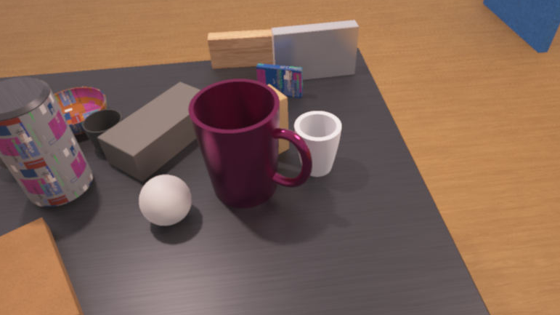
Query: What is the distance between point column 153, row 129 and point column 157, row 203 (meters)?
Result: 0.113
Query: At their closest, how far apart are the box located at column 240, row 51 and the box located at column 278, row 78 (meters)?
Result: 0.065
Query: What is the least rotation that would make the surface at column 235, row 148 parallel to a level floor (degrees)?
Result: 87
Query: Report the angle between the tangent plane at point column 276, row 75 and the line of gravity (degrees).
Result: 0
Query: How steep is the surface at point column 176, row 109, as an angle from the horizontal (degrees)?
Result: 0
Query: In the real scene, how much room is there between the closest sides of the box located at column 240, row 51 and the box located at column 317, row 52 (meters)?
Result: 0.029
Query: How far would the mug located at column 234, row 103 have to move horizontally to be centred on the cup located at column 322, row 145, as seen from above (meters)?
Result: 0.083
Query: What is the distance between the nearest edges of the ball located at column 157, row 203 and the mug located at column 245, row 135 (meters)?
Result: 0.023
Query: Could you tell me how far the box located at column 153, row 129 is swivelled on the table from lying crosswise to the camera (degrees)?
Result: 56
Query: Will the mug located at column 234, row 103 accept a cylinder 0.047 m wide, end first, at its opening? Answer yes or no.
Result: Yes
